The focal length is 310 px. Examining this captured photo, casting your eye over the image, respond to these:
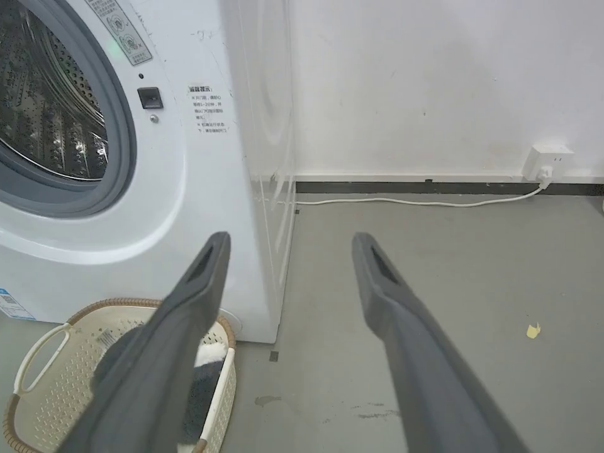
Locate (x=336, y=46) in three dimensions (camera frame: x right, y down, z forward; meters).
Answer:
(0.080, -0.416, 0.706)

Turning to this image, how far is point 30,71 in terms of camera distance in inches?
19.57

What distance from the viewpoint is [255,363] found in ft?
1.890

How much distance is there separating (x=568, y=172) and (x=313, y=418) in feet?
3.045

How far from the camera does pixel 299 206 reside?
94.5 centimetres

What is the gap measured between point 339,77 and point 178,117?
0.557m

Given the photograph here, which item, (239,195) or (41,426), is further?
(41,426)

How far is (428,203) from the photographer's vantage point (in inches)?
36.13

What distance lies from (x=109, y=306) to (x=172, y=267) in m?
0.165

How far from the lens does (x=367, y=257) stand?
101 millimetres

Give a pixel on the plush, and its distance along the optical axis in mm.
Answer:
(204,383), 450 mm

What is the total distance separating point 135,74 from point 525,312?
0.786m

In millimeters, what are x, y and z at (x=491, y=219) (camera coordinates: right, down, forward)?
(510, -21, 859)

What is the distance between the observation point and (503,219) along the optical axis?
0.858 meters

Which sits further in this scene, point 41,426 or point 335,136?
point 335,136

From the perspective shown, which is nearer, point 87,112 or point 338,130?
point 87,112

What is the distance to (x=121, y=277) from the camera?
1.568ft

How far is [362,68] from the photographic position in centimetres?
73.3
